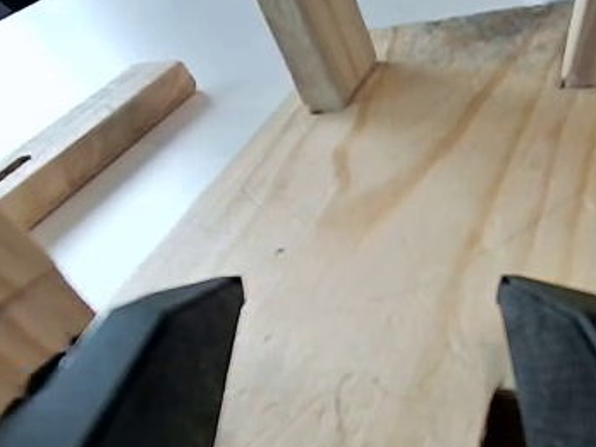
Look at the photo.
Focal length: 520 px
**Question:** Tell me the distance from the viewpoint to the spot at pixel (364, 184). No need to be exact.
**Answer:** About 0.16 metres.

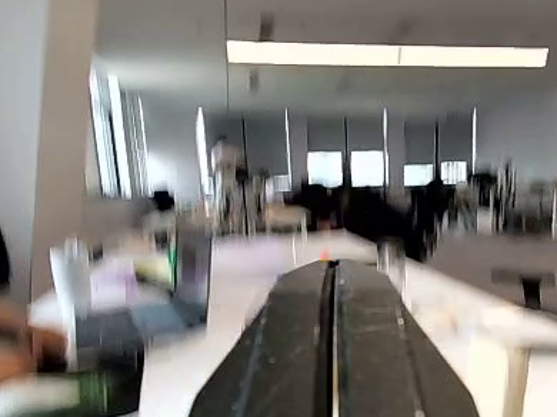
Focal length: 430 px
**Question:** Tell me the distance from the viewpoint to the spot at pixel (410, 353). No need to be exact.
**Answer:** About 0.06 metres.

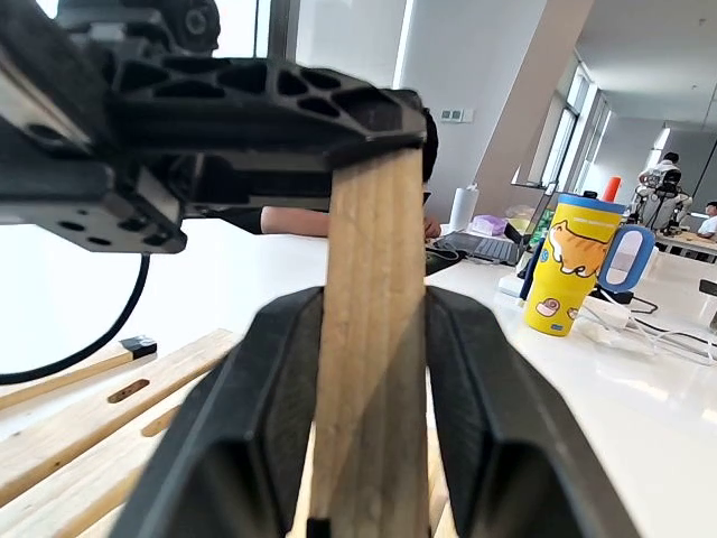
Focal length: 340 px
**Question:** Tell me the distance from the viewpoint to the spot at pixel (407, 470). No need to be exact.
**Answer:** About 0.08 metres.

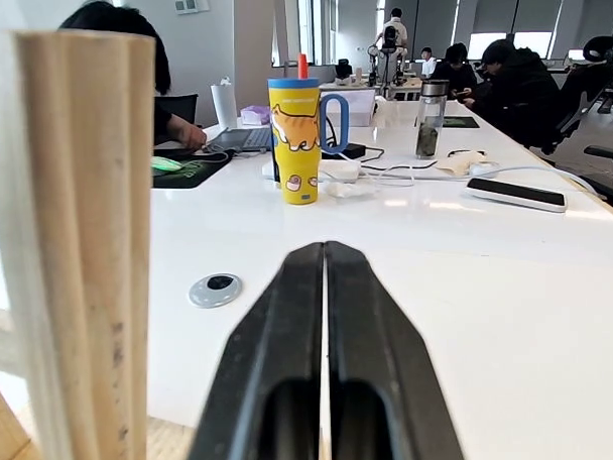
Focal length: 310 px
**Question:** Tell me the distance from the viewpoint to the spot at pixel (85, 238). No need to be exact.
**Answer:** About 0.08 metres.

